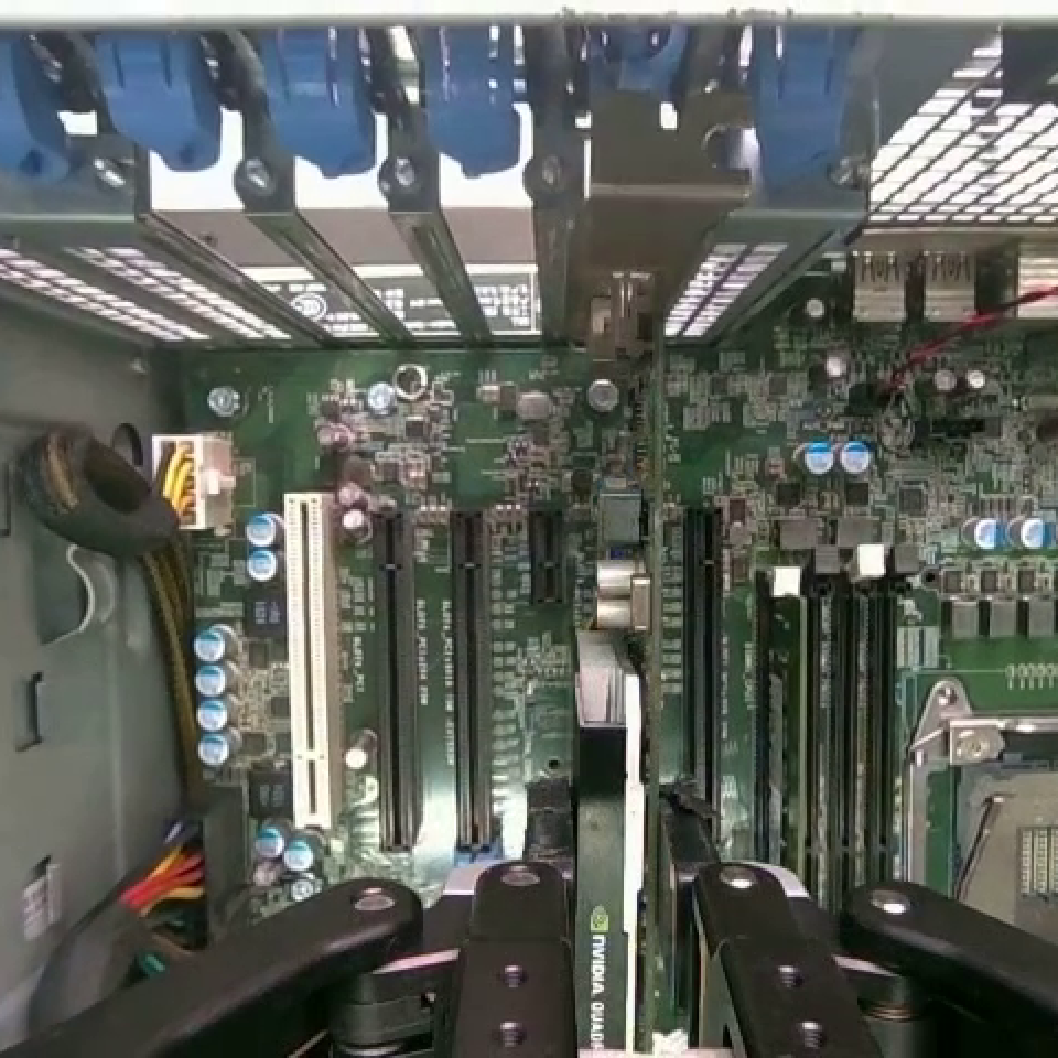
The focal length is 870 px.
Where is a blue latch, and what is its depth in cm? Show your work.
Location: (311, 102)
Opposite edges: (272, 109), (366, 93)
Span in pixels = √((366 - 272)² + (109 - 93)²) = 95 px
Physical span ≈ 1.2 cm
Depth = focal length · physical span / span in pixels = 870 · 1.2 / 95 = 11.0 cm
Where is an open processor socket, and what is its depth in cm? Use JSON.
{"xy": [1037, 814], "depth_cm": 23.7}
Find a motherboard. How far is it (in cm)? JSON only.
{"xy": [466, 419], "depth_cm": 23.0}
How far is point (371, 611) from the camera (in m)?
0.230
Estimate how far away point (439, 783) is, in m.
0.233
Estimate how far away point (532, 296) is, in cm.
18.0
